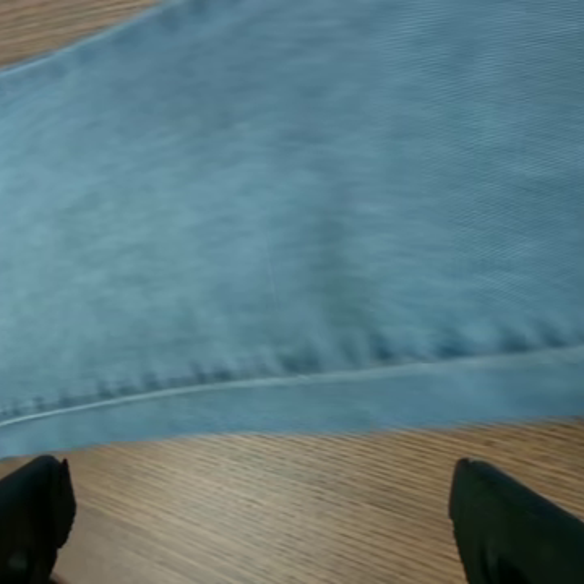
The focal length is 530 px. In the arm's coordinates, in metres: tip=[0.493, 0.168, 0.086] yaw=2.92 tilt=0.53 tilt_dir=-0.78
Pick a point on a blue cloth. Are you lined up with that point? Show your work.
Blue cloth: at (286, 216)
Spot straight below the gripper: (388, 355)
Offset right in the picture ≈ -0.039 m
Offset up in the picture ≈ 0.046 m
Picture right, in the arm's axes = (cos(yaw), sin(yaw)) = (cos(2.92), sin(2.92)) = (-0.976, 0.220)
Picture up, in the arm's axes = (-sin(yaw), cos(yaw)) = (-0.220, -0.976)
Move = offset right · picture right + offset up · picture up = -0.039 · (-0.976, 0.220) + 0.046 · (-0.220, -0.976) = (0.028, -0.053) m
New position = tip + move = (0.493, 0.168) + (0.028, -0.053) = (0.521, 0.115) m
Distance to move = √(0.028² + (-0.053)²) = 0.060 m
Lined up (within 0.02 m)? 0.060 ≥ 0.02, so no
